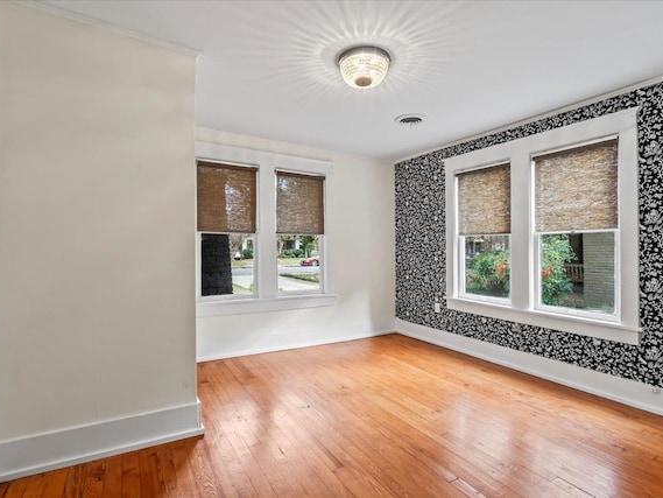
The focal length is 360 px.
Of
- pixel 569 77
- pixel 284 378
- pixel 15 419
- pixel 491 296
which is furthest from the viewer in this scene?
pixel 491 296

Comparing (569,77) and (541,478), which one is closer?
(541,478)

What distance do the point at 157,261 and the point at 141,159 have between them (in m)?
0.67

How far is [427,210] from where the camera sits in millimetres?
4975

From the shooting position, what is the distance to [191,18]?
6.89ft

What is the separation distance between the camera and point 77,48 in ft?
6.94

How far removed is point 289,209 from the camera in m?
4.68

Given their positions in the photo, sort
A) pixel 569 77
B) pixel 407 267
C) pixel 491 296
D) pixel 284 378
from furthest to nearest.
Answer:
pixel 407 267
pixel 491 296
pixel 284 378
pixel 569 77

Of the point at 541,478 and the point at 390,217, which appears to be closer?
the point at 541,478

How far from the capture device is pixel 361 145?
15.5 feet

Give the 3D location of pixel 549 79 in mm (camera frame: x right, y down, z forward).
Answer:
(1743, -1353, 2900)

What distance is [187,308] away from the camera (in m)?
2.43

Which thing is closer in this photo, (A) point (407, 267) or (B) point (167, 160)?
(B) point (167, 160)

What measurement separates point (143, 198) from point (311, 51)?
1.50 metres

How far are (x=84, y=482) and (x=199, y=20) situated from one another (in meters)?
2.70

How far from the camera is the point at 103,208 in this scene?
218 centimetres

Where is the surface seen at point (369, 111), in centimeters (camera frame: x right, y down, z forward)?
(38, -135, 354)

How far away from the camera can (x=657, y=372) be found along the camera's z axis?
2.85 m

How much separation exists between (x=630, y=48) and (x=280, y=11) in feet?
7.73

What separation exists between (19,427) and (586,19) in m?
4.01

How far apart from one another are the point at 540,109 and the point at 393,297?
10.3 ft

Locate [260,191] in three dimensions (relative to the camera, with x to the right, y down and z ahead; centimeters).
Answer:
(-88, -70, 441)

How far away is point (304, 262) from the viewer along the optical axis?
491 cm
